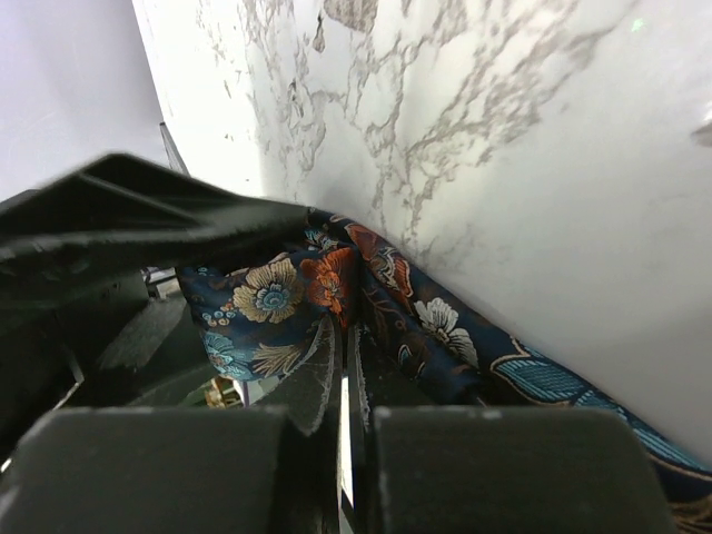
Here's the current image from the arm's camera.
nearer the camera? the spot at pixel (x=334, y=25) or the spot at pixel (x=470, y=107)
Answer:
spot at pixel (x=470, y=107)
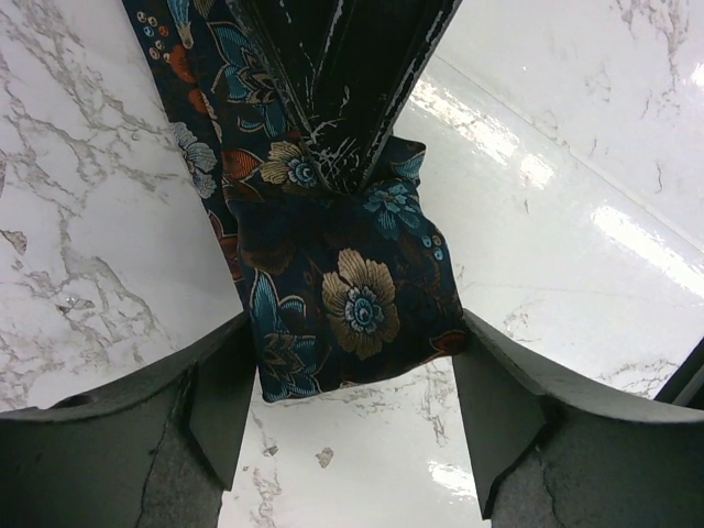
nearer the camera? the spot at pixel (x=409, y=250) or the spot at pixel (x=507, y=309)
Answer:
spot at pixel (x=409, y=250)
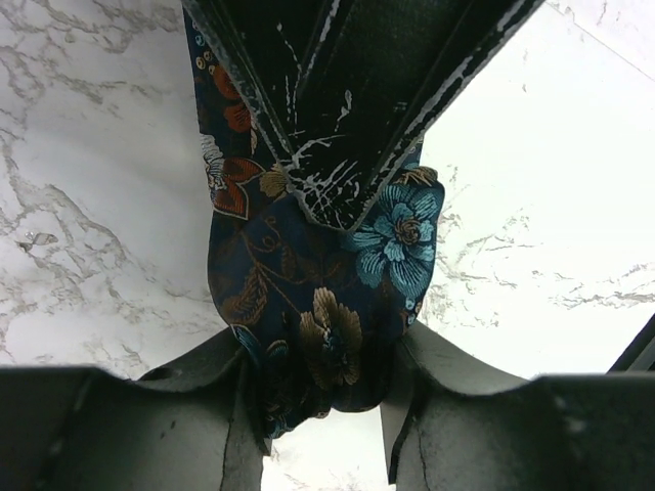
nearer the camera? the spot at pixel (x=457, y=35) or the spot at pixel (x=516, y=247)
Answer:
spot at pixel (x=457, y=35)
